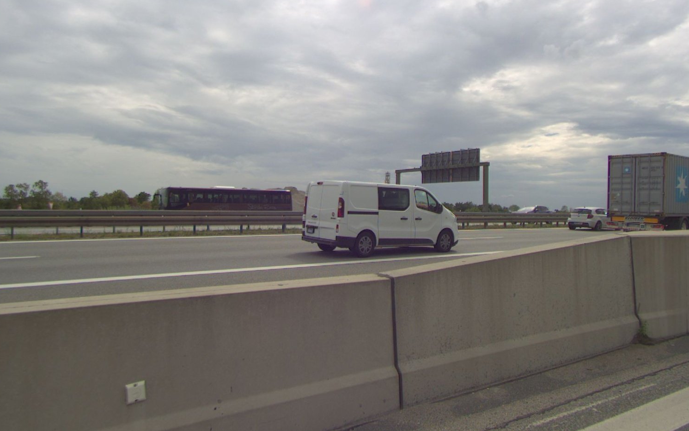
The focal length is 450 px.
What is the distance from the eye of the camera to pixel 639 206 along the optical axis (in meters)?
21.9

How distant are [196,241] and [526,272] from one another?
37.7ft

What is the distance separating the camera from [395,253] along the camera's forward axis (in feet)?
39.7

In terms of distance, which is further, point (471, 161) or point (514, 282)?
point (471, 161)

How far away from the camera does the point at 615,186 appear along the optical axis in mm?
22661

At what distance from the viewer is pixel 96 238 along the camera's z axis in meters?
13.8

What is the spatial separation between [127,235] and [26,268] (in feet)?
23.3

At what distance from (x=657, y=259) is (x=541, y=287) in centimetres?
216

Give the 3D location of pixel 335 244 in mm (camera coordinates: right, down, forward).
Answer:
(-243, 690, 11459)

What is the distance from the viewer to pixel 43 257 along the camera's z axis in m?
9.56

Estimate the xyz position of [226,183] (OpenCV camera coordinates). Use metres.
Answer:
(-11.24, -2.87, 42.33)

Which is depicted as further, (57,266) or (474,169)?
(474,169)

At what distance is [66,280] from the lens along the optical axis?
7.26 meters

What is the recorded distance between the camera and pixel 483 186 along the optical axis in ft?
193

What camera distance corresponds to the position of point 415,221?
1309 centimetres

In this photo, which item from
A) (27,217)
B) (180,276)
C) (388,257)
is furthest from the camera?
(27,217)

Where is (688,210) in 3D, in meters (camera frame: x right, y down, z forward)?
(17.73, -0.28, 24.75)

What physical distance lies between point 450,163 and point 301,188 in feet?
180

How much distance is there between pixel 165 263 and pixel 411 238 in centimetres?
675

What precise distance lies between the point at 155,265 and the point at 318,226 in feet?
12.6

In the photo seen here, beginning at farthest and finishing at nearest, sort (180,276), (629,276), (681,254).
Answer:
(180,276), (681,254), (629,276)

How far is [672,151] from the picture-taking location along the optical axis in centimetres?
2306
